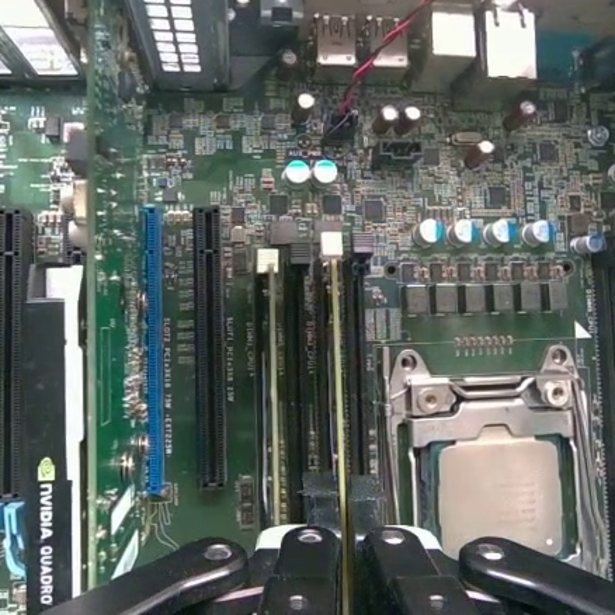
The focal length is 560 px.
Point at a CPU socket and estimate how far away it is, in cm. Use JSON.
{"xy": [490, 454], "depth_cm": 18.8}
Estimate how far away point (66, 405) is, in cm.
11.3
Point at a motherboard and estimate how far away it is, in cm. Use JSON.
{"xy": [183, 152], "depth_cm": 19.0}
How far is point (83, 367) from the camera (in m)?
0.115
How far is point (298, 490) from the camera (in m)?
0.179
